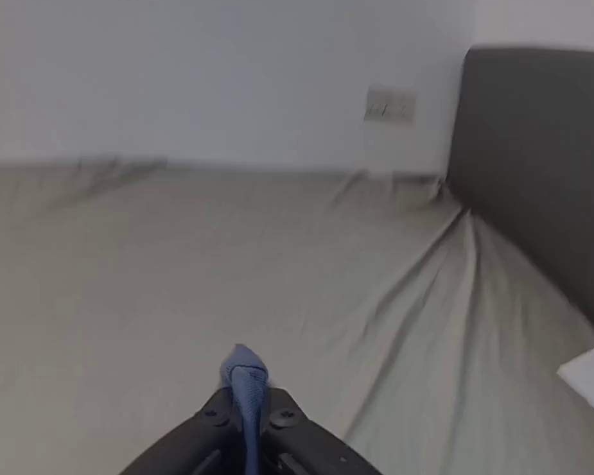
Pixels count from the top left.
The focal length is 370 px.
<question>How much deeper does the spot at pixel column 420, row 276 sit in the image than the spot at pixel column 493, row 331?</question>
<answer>Roughly 13.6cm farther from the camera.</answer>
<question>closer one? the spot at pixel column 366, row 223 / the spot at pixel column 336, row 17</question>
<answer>It's the spot at pixel column 366, row 223.</answer>
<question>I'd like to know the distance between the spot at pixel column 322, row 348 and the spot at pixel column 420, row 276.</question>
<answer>My estimate is 28.8cm.</answer>
